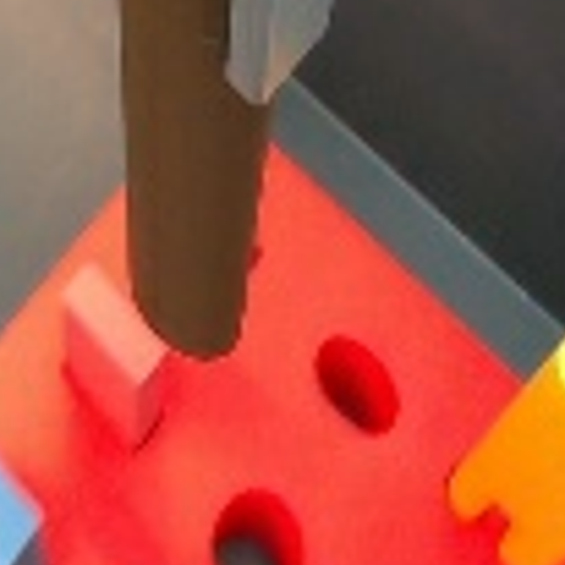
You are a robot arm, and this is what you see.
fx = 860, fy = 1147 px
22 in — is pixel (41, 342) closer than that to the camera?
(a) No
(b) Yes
(b) Yes
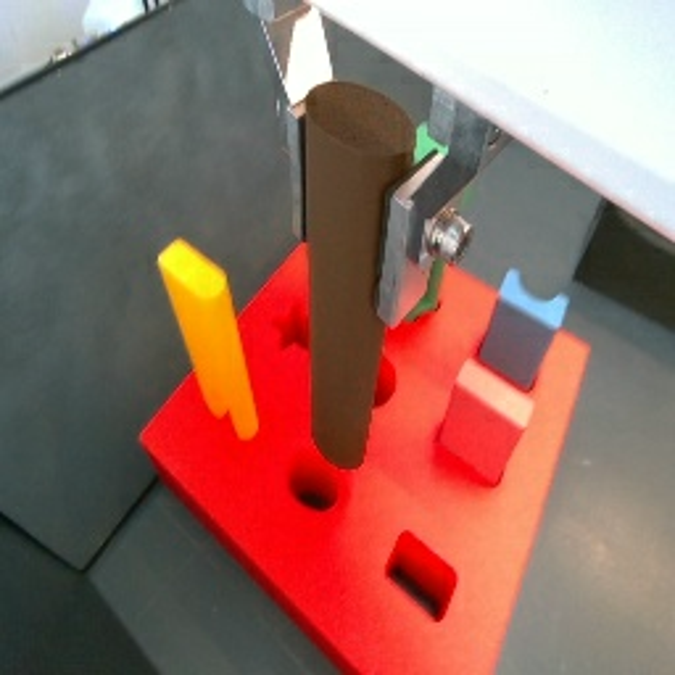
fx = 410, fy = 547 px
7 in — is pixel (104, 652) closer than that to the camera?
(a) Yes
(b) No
(b) No
